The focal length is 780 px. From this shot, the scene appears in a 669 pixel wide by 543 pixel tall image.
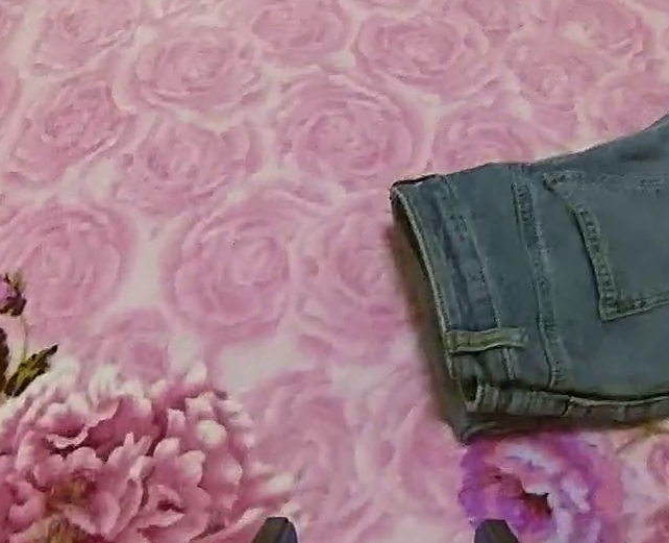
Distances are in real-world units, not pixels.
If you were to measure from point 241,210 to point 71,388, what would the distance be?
18.3 cm

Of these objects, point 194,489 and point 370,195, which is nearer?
point 194,489

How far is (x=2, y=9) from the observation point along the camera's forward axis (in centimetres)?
77.0

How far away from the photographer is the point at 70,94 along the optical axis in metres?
0.681

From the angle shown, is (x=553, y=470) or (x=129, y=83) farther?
(x=129, y=83)

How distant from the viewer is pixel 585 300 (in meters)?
0.477

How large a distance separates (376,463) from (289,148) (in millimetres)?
273

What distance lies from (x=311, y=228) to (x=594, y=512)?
11.13 inches

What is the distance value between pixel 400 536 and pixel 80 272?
303 millimetres

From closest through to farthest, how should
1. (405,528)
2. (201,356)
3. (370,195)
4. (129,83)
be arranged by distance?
(405,528), (201,356), (370,195), (129,83)

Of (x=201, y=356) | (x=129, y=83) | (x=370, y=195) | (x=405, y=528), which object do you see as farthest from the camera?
(x=129, y=83)

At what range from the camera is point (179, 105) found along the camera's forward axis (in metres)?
0.660

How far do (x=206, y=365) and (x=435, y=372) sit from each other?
15.1 cm

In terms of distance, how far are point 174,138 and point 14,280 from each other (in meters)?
0.177

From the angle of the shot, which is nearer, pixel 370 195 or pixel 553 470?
pixel 553 470

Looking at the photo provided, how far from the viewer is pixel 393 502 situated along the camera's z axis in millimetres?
451

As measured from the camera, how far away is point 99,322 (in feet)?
1.755

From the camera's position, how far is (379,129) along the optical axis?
63.3 cm

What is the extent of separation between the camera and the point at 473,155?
61.5cm

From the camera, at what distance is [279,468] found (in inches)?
18.45

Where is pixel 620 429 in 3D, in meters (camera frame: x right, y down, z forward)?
(0.183, 0.099, 0.469)

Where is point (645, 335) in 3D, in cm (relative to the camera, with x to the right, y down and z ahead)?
(19.8, 3.8, 47.0)

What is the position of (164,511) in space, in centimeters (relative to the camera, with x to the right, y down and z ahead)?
(-10.6, 14.5, 45.6)
